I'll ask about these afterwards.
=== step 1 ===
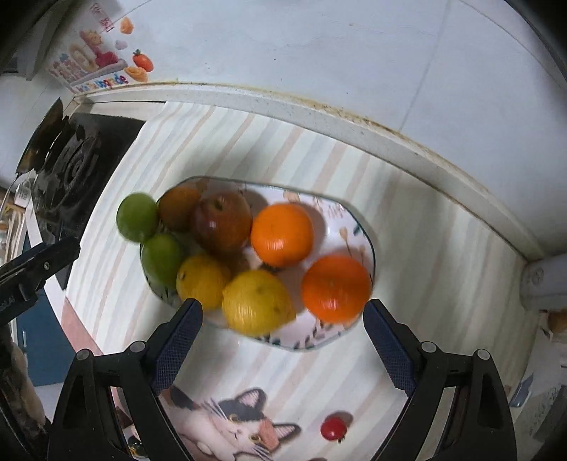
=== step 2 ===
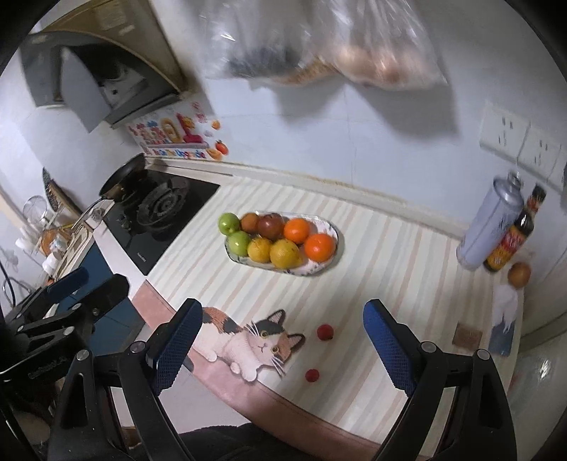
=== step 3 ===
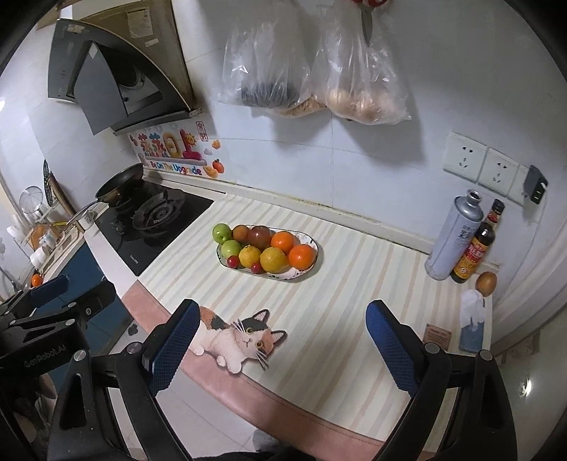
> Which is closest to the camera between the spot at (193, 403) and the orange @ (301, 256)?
The orange @ (301, 256).
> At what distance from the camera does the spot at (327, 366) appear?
36.3 cm.
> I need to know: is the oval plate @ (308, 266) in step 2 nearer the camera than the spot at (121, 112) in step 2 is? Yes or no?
Yes.
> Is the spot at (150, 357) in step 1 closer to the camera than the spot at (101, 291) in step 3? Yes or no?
Yes.
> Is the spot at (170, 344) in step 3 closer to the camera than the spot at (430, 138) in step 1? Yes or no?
Yes.
